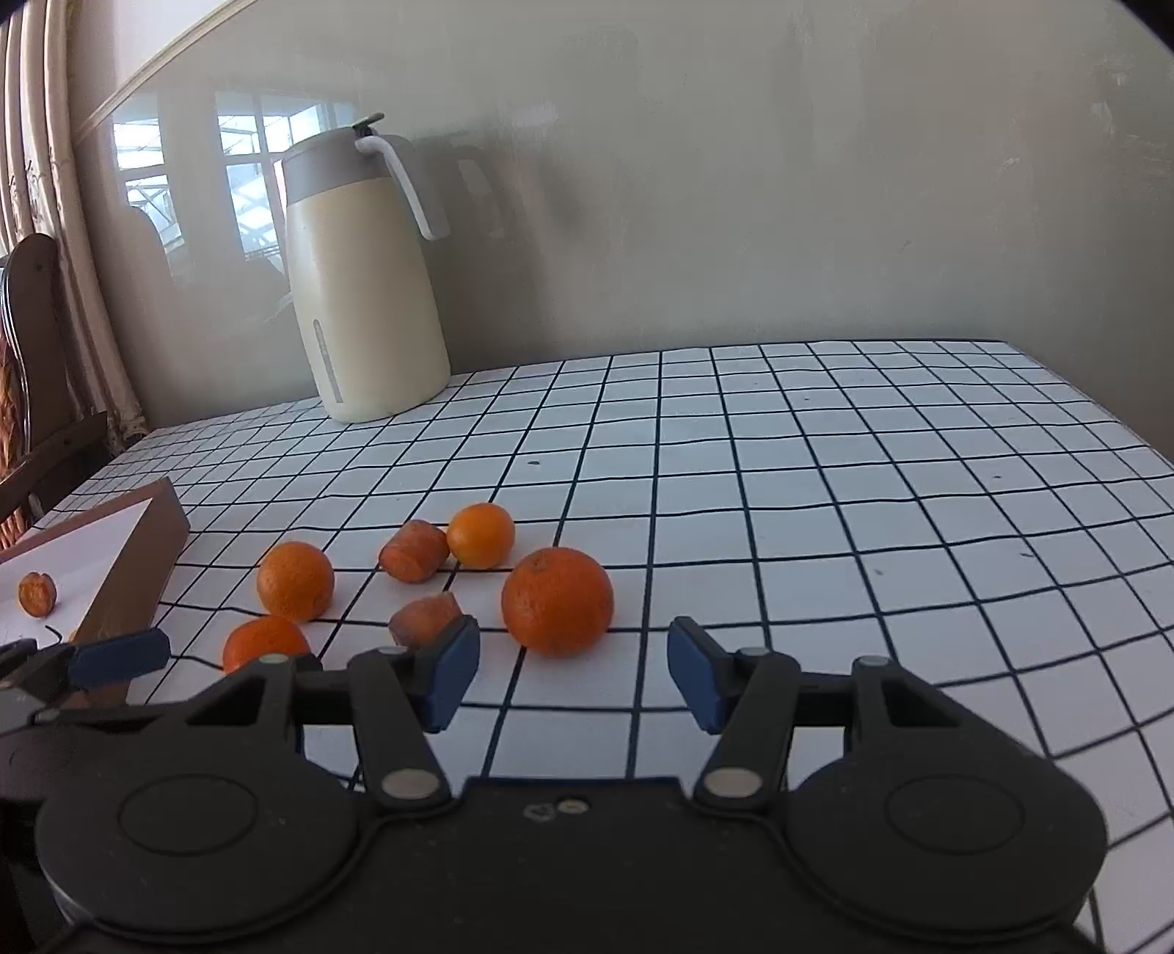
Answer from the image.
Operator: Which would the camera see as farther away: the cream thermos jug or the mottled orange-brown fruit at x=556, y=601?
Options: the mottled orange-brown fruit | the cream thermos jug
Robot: the cream thermos jug
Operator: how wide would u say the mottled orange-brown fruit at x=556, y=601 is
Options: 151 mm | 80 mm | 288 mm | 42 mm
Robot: 42 mm
